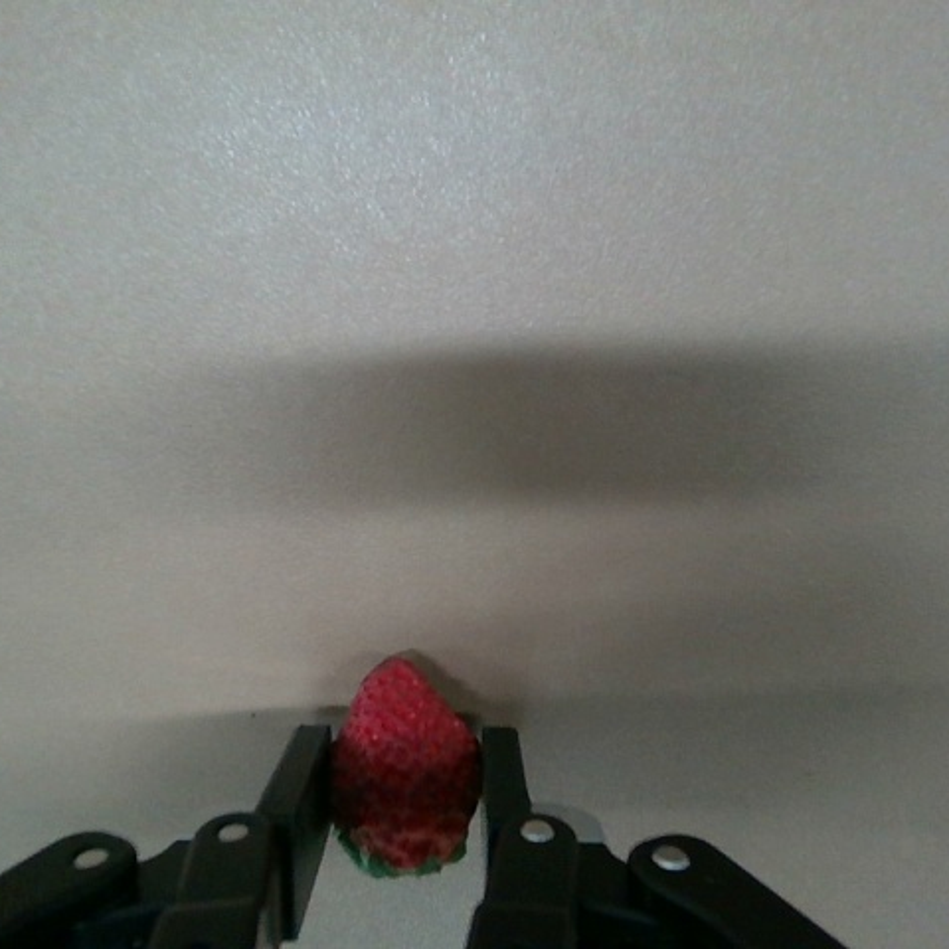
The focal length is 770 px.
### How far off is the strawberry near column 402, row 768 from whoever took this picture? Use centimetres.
approximately 14.0 centimetres

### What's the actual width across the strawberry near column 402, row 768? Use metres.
approximately 0.028 metres

